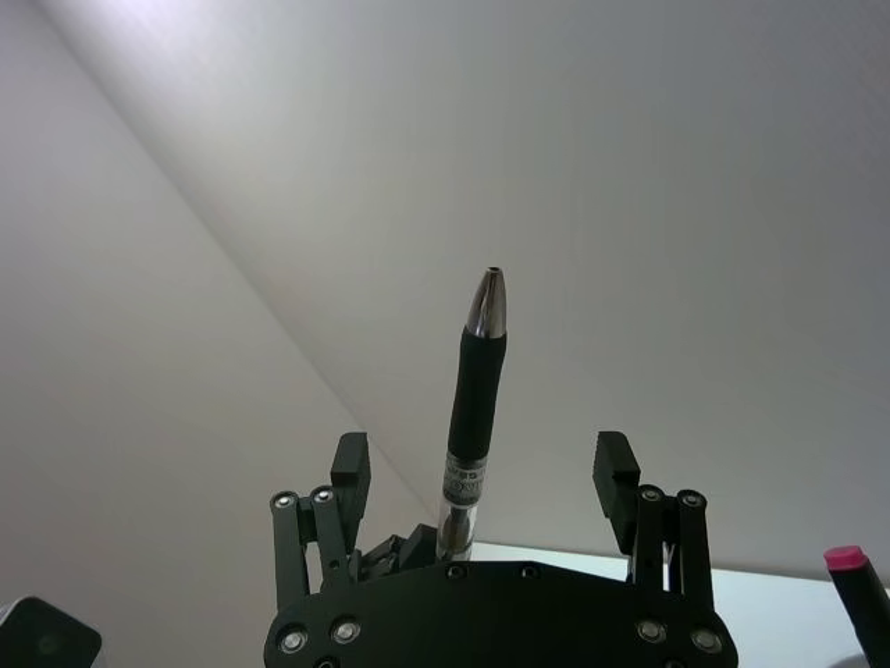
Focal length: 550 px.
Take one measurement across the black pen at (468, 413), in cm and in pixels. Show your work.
Real size: about 1.2 cm
Opposite edges: (451, 411), (493, 416)
Size in the image = sqrt((493 - 451)^2 + (416 - 411)^2) = 42 px
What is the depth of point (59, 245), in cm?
81.2
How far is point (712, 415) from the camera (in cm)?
38.6
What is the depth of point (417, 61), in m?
0.393
